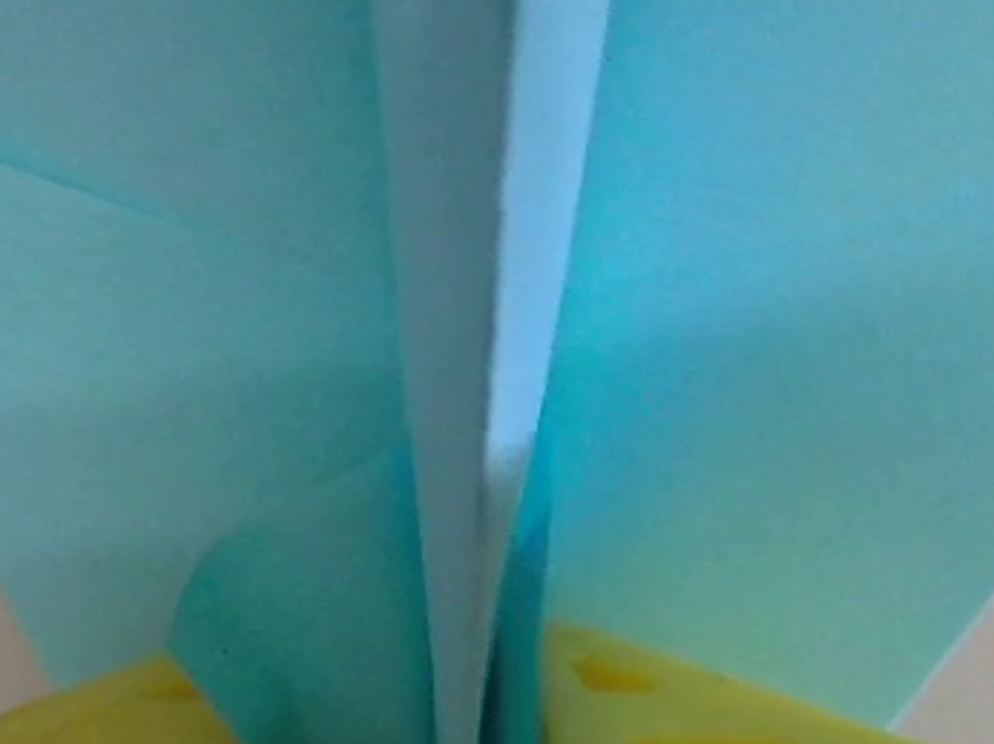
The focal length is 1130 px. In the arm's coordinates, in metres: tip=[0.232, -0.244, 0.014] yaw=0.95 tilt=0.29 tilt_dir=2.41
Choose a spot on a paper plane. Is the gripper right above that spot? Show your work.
Paper plane: pixel (90, 145)
Spot straight below the gripper: (396, 677)
Gap right in the picture ~ -0.023 m
Gap up in the picture ~ 0.045 m
Picture right, in the arm's axes = (cos(yaw), sin(yaw)) = (cos(0.95), sin(0.95)) = (0.582, 0.813)
Picture up, in the arm's axes = (-sin(yaw), cos(yaw)) = (-0.813, 0.582)
Move = gap right * picture right + gap up * picture up = -0.023 * (0.582, 0.813) + 0.045 * (-0.813, 0.582) = (-0.050, 0.007) m
Goal = tip + move = (0.232, -0.244) + (-0.050, 0.007) = (0.182, -0.237) m
Length of the move = sqrt((-0.050)**2 + 0.007**2) = 0.050 m
Lined up (within 0.02 m)? 0.050 >= 0.02, so no
